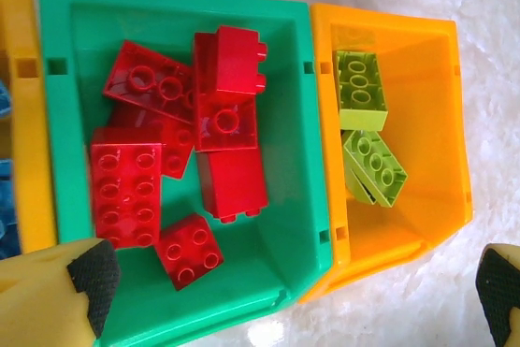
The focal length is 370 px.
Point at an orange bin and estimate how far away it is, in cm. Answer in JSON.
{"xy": [377, 238], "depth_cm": 28.0}
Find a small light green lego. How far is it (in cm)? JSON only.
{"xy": [360, 94], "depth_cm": 25.5}
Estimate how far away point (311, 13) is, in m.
0.196
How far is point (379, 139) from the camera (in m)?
0.270
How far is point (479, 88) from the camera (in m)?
0.391
